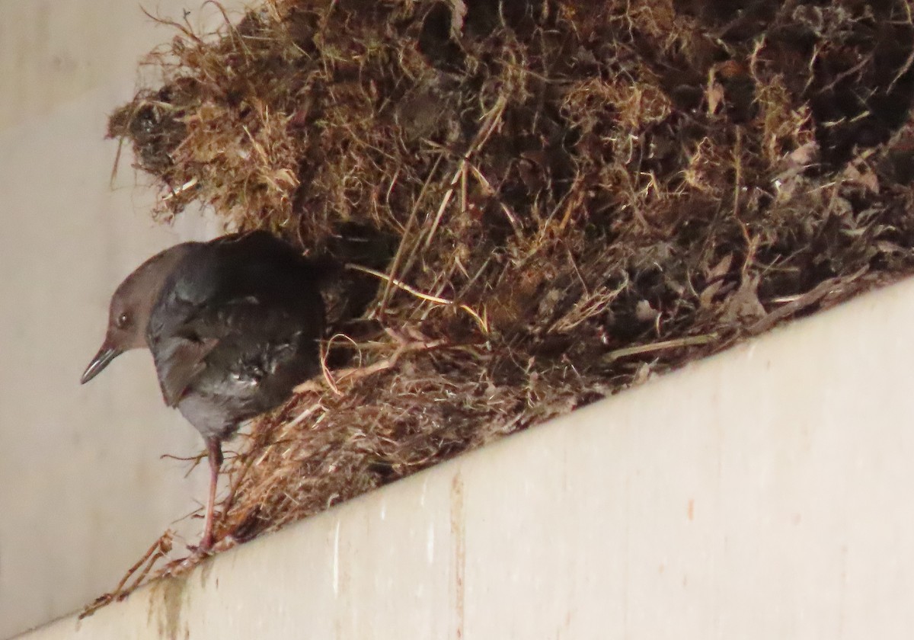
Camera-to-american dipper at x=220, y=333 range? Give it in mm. 562 millimetres.
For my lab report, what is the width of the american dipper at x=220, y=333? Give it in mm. 81 millimetres.
